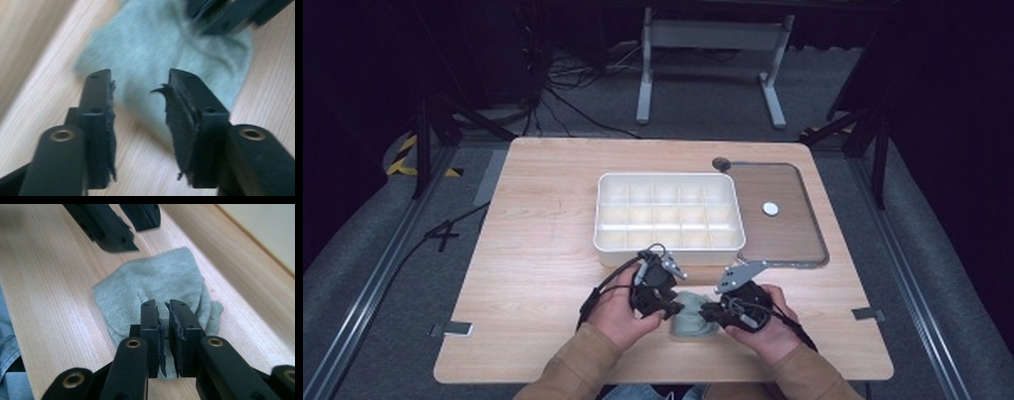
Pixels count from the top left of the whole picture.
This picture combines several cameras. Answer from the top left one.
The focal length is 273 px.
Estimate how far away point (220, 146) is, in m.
0.072
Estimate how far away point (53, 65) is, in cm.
14.7
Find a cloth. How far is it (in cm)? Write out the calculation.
Pixel: (150, 47)
Opposite edges: (118, 10), (233, 104)
Span in the image = √((233 − 118)² + (104 − 10)²) = 149 px
Actual span ≈ 7.4 cm
Depth = focal length × actual span / span in the image = 273 × 7.4 / 149 = 13.6 cm
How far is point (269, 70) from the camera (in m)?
0.165
